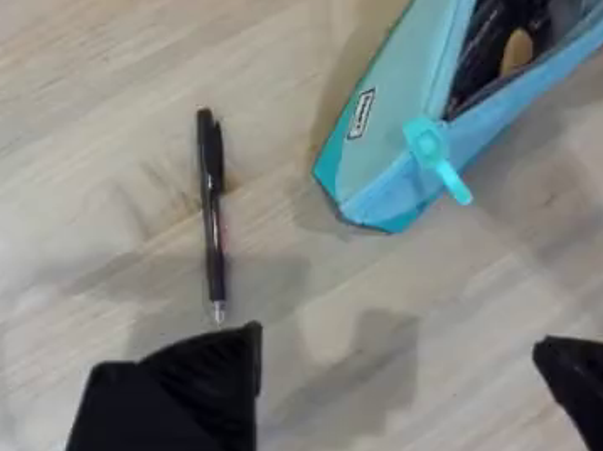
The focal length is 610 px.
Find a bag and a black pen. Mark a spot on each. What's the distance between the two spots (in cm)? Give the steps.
Bag: pixel (396, 152), depth ≈ 34.4 cm
Black pen: pixel (209, 133), depth ≈ 40.5 cm
Difference across the image ≈ 11.3 cm
Depth difference = 40.5 - 34.4 = 6.1 cm
Total distance = sqrt(difference across the image^2 + depth difference^2) = sqrt(11.3^2 + 6.1^2) = 12.8 cm
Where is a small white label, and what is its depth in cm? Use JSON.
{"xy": [362, 110], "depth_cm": 38.6}
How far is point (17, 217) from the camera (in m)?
0.395
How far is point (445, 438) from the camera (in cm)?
43.3
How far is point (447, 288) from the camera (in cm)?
43.6
